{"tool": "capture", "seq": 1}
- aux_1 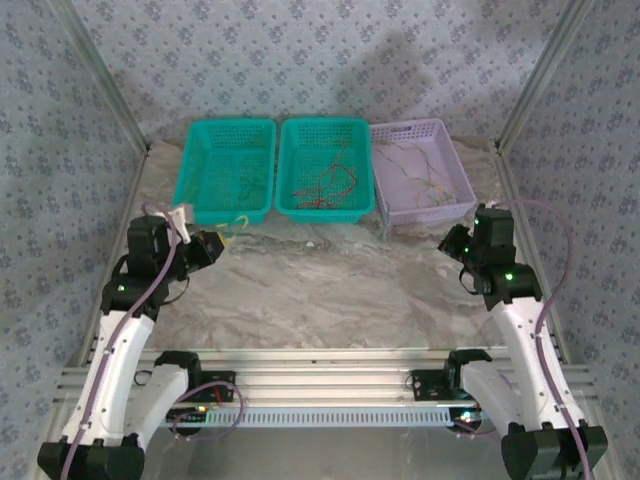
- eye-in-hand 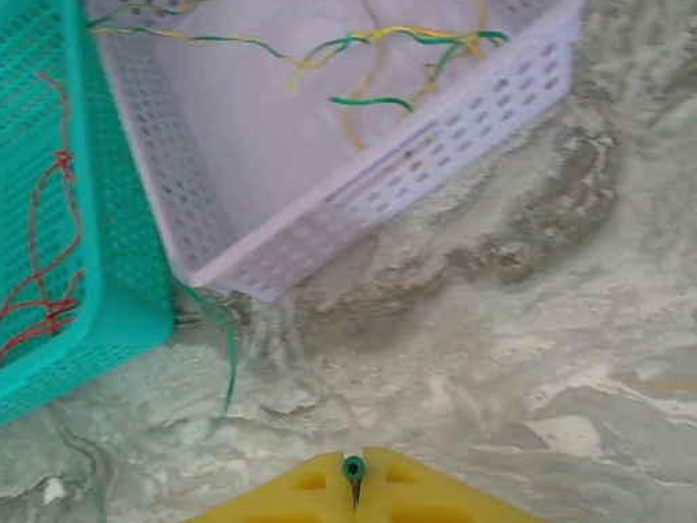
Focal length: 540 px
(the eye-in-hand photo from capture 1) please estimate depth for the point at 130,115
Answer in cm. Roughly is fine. ~37 centimetres
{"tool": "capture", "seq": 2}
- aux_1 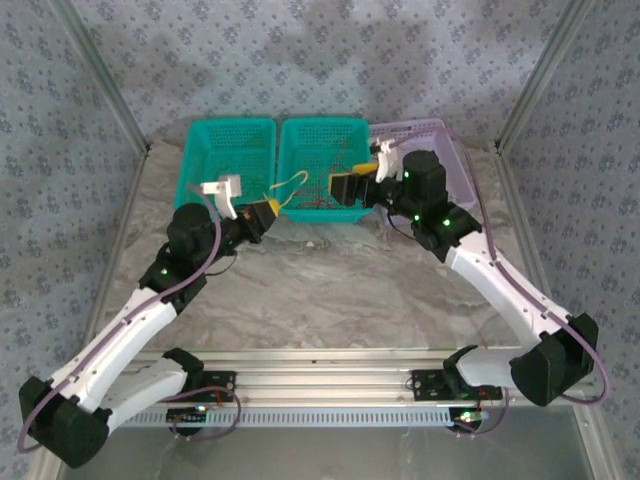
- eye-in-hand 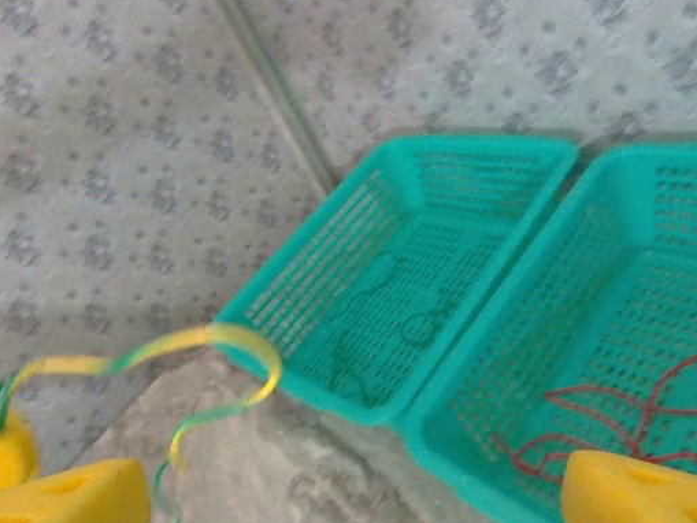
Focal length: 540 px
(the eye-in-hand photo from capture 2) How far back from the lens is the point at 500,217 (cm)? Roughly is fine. ~63 centimetres
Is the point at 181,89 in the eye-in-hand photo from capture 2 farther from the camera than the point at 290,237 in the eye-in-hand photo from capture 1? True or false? True
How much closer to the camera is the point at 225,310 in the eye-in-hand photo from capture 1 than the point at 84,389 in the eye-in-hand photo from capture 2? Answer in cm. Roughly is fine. 33 centimetres
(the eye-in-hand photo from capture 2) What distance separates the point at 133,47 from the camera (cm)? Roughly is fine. ~67 centimetres
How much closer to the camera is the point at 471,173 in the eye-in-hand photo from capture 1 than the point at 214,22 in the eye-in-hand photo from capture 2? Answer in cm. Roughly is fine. 40 centimetres
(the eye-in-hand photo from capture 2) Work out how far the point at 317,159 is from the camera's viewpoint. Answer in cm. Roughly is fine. ~88 centimetres
